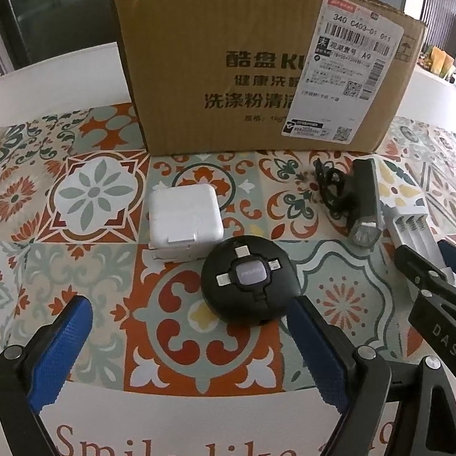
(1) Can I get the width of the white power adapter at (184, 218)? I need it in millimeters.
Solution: 45 mm.
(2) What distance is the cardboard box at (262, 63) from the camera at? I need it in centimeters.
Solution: 15.2 cm.
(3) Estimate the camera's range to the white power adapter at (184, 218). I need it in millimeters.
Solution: 161 mm.
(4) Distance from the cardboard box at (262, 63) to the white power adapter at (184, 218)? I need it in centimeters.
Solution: 12.0 cm.
